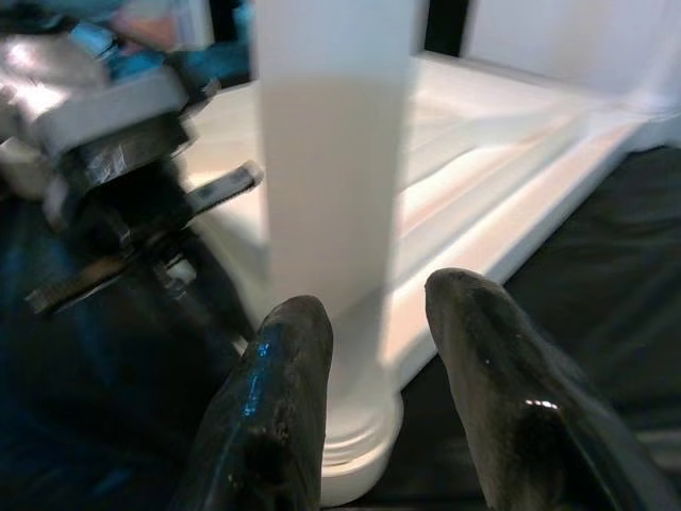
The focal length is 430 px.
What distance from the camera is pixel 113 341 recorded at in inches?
8.93

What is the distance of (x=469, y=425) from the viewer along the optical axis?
0.250ft

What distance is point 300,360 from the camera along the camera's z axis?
7.1 centimetres

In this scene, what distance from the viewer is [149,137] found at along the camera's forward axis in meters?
0.145

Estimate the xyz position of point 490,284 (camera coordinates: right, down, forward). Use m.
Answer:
(0.029, 0.007, 0.085)

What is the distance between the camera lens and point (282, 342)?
0.073 meters

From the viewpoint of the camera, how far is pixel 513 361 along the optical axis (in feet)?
0.207

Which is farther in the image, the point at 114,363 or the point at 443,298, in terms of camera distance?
the point at 114,363

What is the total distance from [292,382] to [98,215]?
0.139 metres

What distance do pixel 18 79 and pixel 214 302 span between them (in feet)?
0.381

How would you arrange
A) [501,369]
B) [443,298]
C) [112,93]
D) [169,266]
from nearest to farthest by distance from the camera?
[501,369], [443,298], [112,93], [169,266]

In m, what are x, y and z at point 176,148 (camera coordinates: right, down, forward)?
(-0.058, -0.036, 0.151)

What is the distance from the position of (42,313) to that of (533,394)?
197 mm

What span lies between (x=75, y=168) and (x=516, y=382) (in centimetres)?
14.2

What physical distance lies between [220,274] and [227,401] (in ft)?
0.478

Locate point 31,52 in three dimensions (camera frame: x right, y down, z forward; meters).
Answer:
(-0.122, -0.078, 0.170)

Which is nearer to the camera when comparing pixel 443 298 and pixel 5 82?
pixel 443 298

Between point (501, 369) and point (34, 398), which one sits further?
point (34, 398)

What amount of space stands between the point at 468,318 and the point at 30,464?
0.196 metres

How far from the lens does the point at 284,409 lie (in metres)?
0.061

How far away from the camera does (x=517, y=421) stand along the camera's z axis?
0.197 ft

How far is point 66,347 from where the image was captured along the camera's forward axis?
21.8 cm

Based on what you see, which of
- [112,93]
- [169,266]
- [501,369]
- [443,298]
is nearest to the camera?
[501,369]
